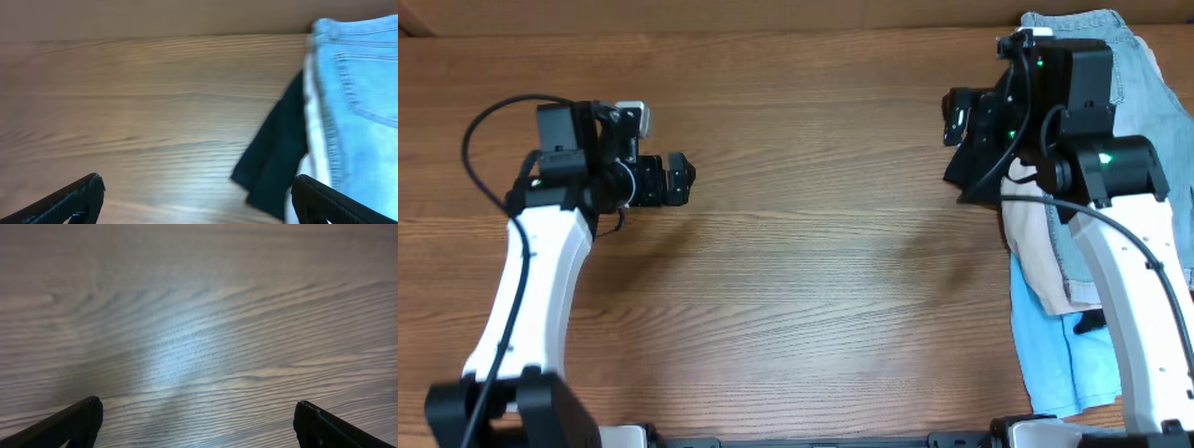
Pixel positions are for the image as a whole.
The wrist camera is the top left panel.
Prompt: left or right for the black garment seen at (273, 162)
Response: Right.

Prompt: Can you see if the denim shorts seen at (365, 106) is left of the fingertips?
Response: No.

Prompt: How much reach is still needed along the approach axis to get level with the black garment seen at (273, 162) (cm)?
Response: 20 cm.

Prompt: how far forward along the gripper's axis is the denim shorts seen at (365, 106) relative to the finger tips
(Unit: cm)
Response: 21 cm.

